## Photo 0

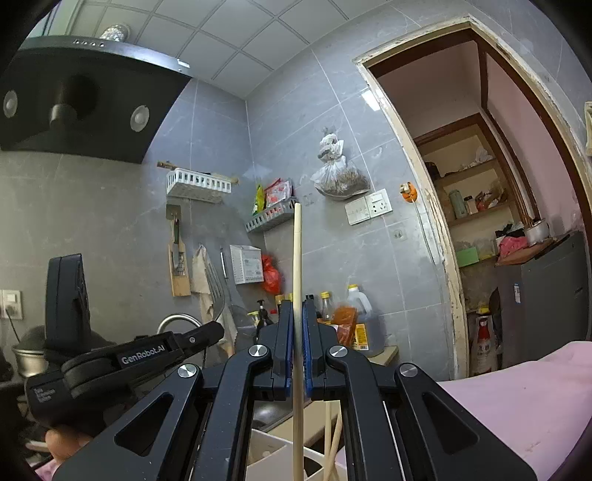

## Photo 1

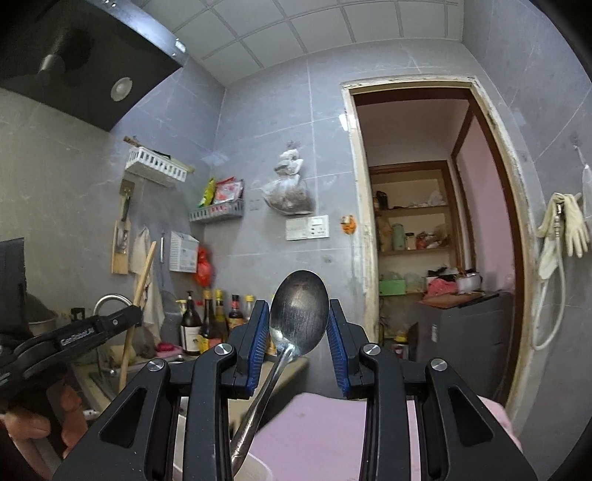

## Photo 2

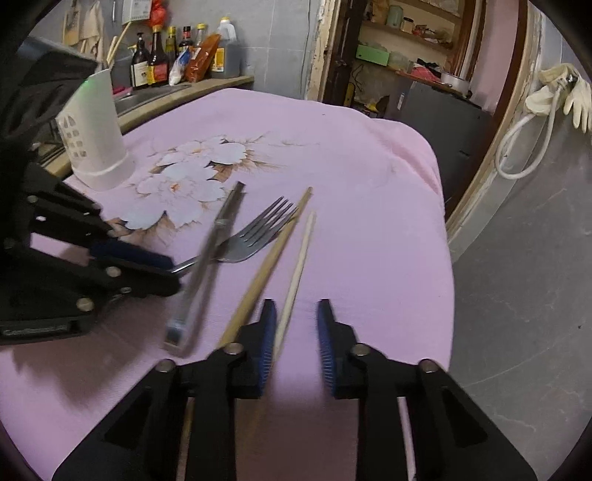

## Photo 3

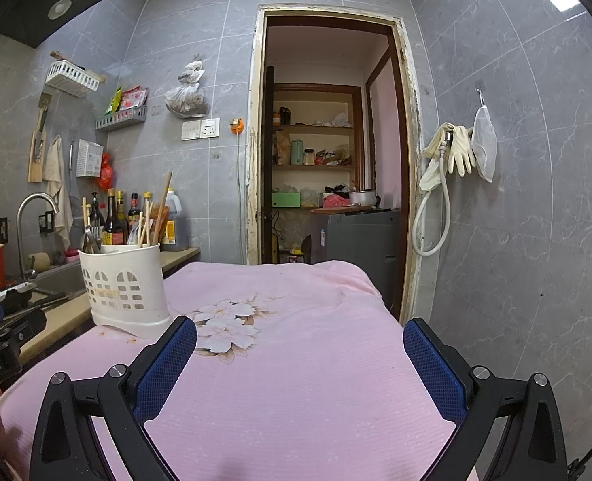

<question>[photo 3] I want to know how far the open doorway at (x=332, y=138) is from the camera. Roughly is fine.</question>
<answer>About 223 cm.</answer>
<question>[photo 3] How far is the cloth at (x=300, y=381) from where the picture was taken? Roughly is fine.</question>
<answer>About 23 cm.</answer>
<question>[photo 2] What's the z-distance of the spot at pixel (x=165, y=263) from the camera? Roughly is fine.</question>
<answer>About 13 cm.</answer>
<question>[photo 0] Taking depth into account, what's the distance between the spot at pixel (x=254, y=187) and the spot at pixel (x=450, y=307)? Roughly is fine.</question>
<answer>About 105 cm.</answer>
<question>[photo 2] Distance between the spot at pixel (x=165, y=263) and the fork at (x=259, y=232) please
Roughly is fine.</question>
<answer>About 7 cm.</answer>
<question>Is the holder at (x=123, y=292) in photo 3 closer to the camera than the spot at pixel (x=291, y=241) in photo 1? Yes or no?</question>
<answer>Yes.</answer>
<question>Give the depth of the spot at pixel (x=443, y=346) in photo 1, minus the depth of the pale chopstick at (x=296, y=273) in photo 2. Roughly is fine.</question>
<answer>75 cm.</answer>
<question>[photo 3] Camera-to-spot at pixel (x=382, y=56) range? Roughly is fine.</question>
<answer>About 143 cm.</answer>
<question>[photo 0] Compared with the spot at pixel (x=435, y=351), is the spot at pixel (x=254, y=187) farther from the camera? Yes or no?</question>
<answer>Yes.</answer>
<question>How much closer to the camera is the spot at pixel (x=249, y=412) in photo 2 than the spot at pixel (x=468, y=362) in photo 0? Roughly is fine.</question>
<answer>44 cm.</answer>
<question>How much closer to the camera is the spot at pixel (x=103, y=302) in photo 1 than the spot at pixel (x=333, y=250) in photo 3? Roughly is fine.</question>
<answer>93 cm.</answer>
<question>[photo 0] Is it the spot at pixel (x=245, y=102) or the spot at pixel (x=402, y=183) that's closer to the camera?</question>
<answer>The spot at pixel (x=402, y=183).</answer>
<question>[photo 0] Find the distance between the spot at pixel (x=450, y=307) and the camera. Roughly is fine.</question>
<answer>About 58 cm.</answer>
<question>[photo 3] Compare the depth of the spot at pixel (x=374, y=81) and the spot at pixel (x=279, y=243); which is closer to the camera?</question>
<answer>The spot at pixel (x=374, y=81).</answer>
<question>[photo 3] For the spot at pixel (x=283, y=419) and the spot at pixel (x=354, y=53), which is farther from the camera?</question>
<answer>The spot at pixel (x=354, y=53).</answer>
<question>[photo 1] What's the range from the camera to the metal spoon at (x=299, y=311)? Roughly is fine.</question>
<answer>About 11 cm.</answer>
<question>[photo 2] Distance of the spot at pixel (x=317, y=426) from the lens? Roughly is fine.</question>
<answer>About 9 cm.</answer>
